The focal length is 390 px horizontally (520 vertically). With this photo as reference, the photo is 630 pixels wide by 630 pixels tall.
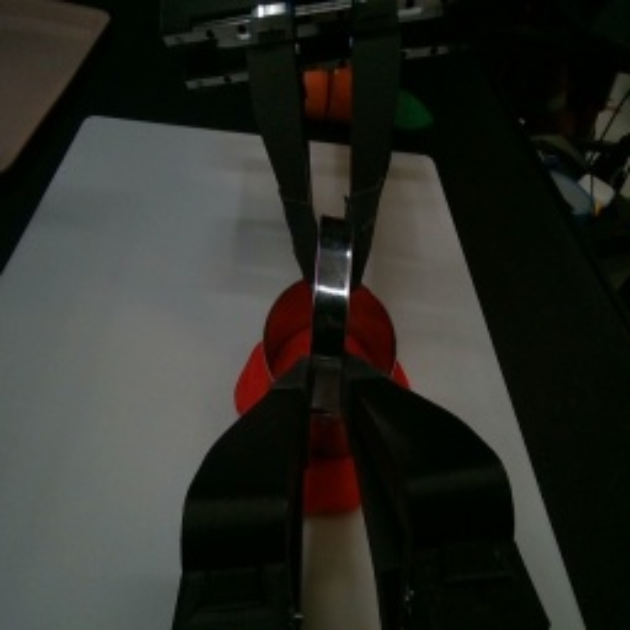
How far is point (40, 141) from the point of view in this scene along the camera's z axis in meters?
0.261

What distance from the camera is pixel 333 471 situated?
157 mm

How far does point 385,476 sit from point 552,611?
126 mm

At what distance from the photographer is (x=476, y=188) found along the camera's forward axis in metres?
0.310

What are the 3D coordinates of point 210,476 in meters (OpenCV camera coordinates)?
(-0.021, 0.024, 0.078)

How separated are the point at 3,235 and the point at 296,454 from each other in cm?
22.2

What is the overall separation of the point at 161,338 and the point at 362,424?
130 millimetres

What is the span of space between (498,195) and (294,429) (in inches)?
11.00

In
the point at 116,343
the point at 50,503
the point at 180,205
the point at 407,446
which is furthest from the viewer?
the point at 180,205

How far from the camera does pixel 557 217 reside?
305 millimetres

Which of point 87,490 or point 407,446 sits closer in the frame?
point 407,446

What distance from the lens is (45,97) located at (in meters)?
0.272

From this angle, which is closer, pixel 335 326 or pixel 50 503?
pixel 335 326

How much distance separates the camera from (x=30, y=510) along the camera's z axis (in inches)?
5.83

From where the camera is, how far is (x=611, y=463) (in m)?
0.198

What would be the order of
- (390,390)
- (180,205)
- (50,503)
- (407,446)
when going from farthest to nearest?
1. (180,205)
2. (50,503)
3. (390,390)
4. (407,446)

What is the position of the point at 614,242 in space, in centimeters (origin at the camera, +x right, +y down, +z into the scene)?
(48.5, -8.9, 61.6)

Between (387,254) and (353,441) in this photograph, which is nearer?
(353,441)

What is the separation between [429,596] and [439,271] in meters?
0.204

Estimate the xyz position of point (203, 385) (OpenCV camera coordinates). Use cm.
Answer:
(-5.4, 2.5, 18.6)

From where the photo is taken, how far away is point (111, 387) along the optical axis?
17.8 cm

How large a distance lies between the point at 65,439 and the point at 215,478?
0.407 feet

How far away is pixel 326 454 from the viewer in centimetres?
15.4
